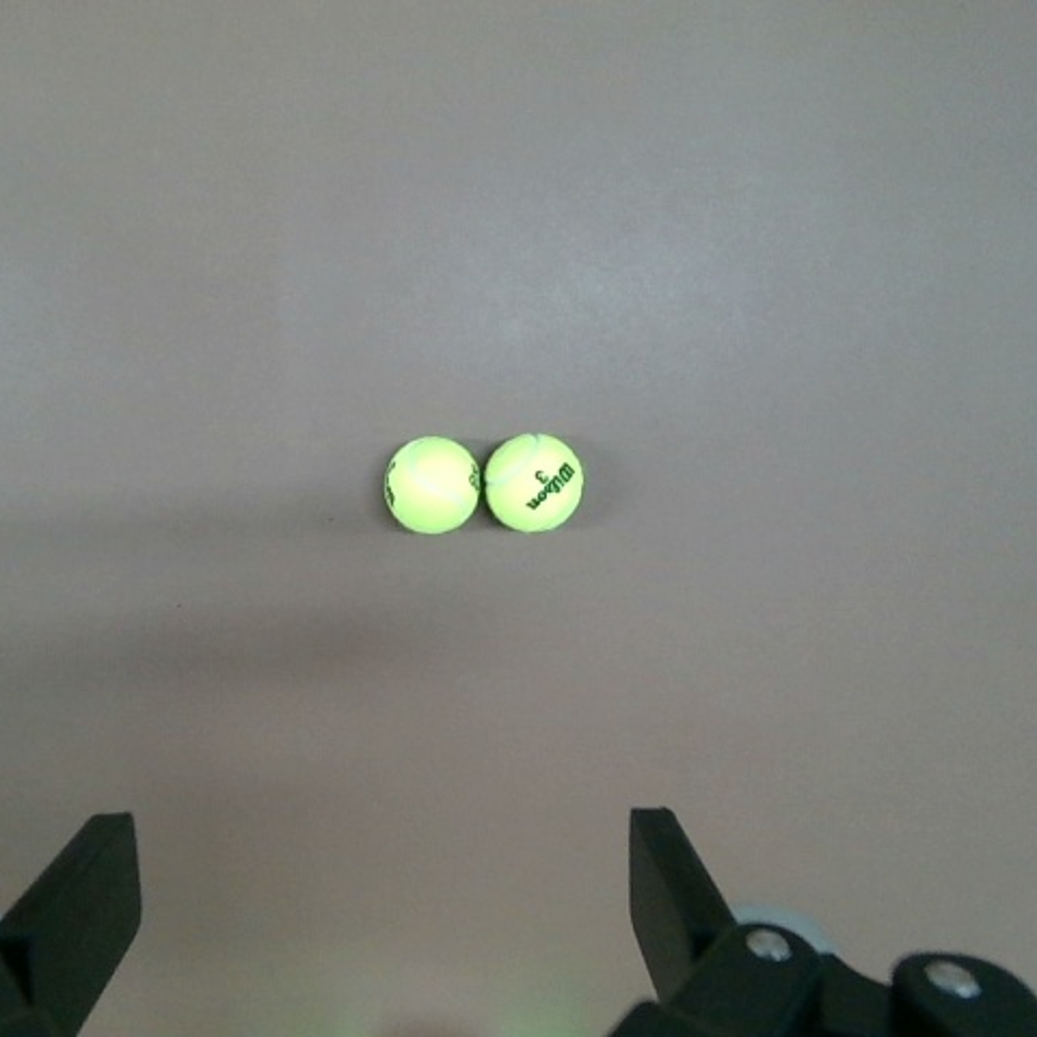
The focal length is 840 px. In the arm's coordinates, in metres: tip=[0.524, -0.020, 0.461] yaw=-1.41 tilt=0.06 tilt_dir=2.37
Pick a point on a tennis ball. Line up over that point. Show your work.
Tennis ball: pixel (431, 474)
Where the gripper would land: (444, 519)
Error right in the picture ≈ -0.008 m
Error up in the picture ≈ 0.032 m
Picture right, in the arm's axes = (cos(yaw), sin(yaw)) = (cos(-1.41), sin(-1.41)) = (0.160, -0.987)
Picture up, in the arm's axes = (-sin(yaw), cos(yaw)) = (0.987, 0.160)
Move = error right · picture right + error up · picture up = -0.008 · (0.160, -0.987) + 0.032 · (0.987, 0.160) = (0.030, 0.013) m
New position = tip + move = (0.524, -0.020) + (0.030, 0.013) = (0.554, -0.007) m
Distance to move = √(0.030² + 0.013²) = 0.033 m
Lined up already (within 0.02 m)? 0.033 ≥ 0.02, so no
